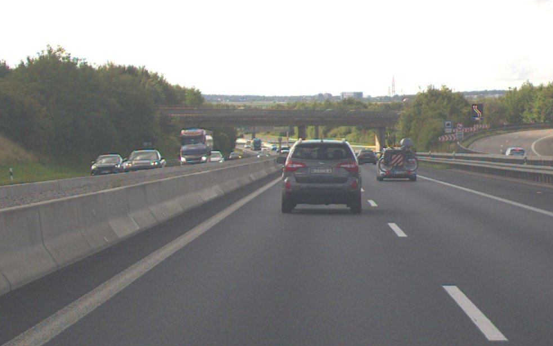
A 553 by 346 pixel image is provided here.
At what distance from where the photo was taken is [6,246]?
19858 mm

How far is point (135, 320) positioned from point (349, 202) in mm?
26548

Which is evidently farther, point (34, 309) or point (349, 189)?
point (349, 189)

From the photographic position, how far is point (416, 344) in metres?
14.8

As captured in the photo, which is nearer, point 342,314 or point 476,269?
point 342,314

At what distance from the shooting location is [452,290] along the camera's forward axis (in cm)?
2022

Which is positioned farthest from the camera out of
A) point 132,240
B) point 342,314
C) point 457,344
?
point 132,240

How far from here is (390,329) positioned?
627 inches

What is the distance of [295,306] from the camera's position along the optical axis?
18.4m

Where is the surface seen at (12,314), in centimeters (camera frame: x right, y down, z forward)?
(-237, 126, 1748)

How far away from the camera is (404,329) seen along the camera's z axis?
16.0 m

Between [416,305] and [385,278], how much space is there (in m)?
3.57

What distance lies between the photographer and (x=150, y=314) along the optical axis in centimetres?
1752

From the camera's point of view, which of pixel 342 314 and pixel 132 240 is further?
pixel 132 240

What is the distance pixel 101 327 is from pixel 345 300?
356 cm

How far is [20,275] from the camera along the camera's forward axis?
20.0 m

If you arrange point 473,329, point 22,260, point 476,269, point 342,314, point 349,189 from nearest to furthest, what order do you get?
point 473,329
point 342,314
point 22,260
point 476,269
point 349,189

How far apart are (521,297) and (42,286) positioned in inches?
203

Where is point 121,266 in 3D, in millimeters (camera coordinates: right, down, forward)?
(-1928, 1161, 24192)

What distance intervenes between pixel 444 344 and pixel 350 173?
27940 mm

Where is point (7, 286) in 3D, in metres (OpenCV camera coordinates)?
(-2.63, 1.10, 19.03)

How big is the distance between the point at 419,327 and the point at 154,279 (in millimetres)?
6142

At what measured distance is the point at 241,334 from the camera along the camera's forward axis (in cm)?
1569
